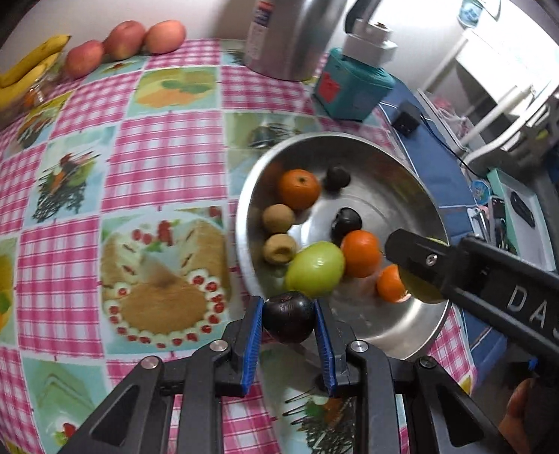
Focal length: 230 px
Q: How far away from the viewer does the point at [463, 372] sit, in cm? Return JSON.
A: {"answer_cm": 17}
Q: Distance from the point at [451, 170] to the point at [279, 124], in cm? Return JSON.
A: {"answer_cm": 34}
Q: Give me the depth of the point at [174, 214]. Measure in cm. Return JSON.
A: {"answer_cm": 18}
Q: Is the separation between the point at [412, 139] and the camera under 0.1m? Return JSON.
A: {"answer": false}
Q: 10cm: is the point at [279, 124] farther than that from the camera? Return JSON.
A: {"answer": true}
